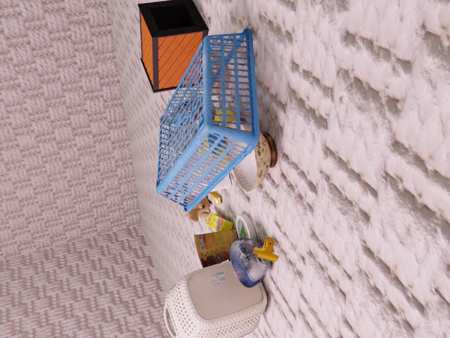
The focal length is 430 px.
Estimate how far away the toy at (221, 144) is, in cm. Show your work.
Opposite edges: (219, 109), (214, 177)
True span ≈ 16.1 cm
Span in pixels = √((219 - 214)² + (177 - 109)²) = 68 px
Distance = focal length · true span / span in pixels = 430 · 16.1 / 68 = 101.8 cm
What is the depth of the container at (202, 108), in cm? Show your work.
Opposite edges: (251, 31), (161, 196)
True span ≈ 38.8 cm
Span in pixels = √((251 - 161)² + (196 - 31)²) = 188 px
Distance = focal length · true span / span in pixels = 430 · 38.8 / 188 = 88.7 cm
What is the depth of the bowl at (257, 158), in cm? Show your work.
Opposite edges: (274, 140), (239, 185)
True span ≈ 11.1 cm
Span in pixels = √((274 - 239)² + (185 - 140)²) = 57 px
Distance = focal length · true span / span in pixels = 430 · 11.1 / 57 = 83.7 cm
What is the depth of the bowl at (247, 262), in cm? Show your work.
Opposite edges: (250, 238), (250, 287)
True span ≈ 11.0 cm
Span in pixels = 287 - 238 = 49 px
Distance = focal length · true span / span in pixels = 430 · 11.0 / 49 = 96.5 cm
